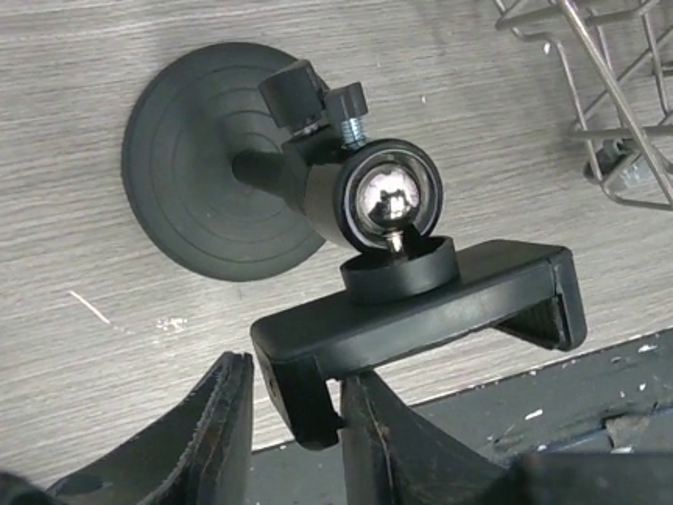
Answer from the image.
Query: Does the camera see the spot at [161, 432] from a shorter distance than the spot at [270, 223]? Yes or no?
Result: Yes.
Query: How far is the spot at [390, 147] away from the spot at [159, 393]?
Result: A straight line from the spot at [390, 147] to the spot at [159, 393] would be 0.220 m long.
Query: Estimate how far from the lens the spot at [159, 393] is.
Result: From the viewpoint of this photo, the spot at [159, 393] is 0.306 m away.
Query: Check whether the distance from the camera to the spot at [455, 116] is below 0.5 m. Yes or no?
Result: Yes.
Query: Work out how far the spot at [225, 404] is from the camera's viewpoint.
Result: The camera's distance to the spot at [225, 404] comes out to 0.107 m.
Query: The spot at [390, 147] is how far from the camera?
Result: The camera sees the spot at [390, 147] at a depth of 0.137 m.
